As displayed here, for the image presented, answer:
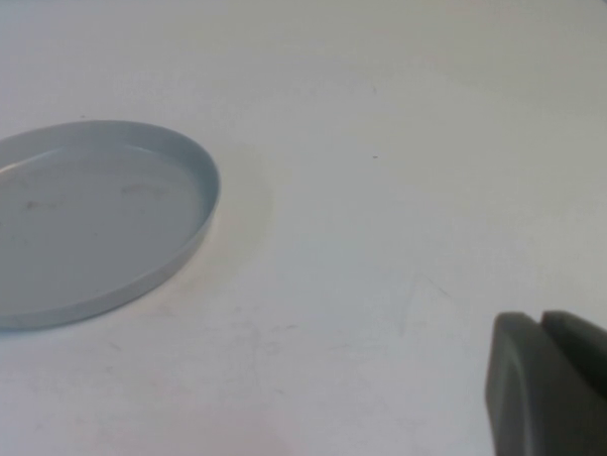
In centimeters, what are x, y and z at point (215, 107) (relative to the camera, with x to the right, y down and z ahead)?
(-8.1, -11.0, 56.4)

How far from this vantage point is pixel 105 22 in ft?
2.418

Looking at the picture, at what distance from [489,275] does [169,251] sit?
205mm

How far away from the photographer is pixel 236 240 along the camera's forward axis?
41.3 centimetres

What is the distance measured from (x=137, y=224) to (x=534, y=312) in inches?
10.45

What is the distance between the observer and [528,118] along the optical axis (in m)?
0.526

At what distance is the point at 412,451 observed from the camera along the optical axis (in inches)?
11.31

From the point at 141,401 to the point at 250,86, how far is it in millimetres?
363

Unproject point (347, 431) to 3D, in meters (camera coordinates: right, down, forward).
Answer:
(0.021, 0.099, 0.297)

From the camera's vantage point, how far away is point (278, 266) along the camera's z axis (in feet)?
1.282

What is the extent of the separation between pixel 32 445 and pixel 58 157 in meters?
0.269

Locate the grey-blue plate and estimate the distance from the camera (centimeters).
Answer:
[87, 224], 43.2 centimeters

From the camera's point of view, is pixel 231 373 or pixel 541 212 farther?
pixel 541 212

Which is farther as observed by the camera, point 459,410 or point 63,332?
point 63,332

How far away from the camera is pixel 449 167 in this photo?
474 millimetres

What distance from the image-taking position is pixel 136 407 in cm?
31.1

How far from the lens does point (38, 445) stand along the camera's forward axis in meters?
0.296

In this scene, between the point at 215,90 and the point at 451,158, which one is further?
the point at 215,90
